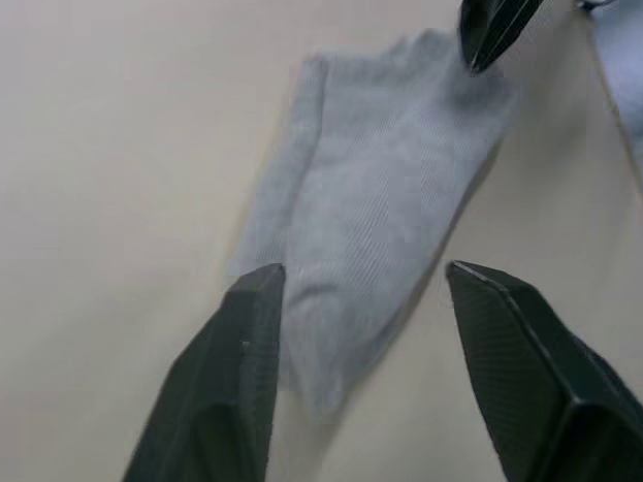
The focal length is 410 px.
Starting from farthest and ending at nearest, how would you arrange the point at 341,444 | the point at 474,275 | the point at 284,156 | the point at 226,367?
the point at 284,156 > the point at 341,444 > the point at 474,275 > the point at 226,367

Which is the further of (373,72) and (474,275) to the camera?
(373,72)

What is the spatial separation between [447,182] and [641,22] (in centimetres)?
19.4

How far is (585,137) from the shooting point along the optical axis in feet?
0.676

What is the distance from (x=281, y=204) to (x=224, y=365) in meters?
0.116

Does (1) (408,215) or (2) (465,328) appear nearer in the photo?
(2) (465,328)

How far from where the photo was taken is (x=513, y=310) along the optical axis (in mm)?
69

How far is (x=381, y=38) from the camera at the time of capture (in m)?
0.223

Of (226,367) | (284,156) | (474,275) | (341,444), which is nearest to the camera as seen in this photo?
(226,367)

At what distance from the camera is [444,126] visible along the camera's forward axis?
196mm

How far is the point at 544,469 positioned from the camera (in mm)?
60

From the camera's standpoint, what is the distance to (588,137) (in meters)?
0.206

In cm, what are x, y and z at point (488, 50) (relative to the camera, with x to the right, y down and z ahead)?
(7.3, -8.3, 17.5)

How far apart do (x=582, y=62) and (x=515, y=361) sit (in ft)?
0.778

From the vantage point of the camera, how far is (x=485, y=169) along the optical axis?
0.189 metres

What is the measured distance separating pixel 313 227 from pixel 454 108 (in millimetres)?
100

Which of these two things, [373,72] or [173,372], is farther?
[373,72]

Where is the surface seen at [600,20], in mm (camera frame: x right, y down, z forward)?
(174, -138, 249)

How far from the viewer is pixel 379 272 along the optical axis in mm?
153

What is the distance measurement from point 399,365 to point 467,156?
0.346ft

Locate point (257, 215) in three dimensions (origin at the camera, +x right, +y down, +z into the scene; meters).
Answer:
(-0.027, -0.011, 0.169)

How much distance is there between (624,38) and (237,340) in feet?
0.982

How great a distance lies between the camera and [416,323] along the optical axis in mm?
147
